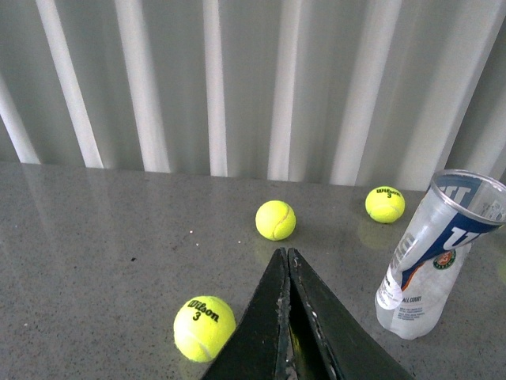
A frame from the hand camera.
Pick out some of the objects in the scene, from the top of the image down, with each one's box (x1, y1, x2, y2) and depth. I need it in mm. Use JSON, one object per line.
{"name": "yellow tennis ball", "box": [365, 186, 405, 223], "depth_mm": 566}
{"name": "yellow tennis ball", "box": [255, 200, 296, 241], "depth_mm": 504}
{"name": "yellow tennis ball", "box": [173, 296, 236, 363], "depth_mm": 323}

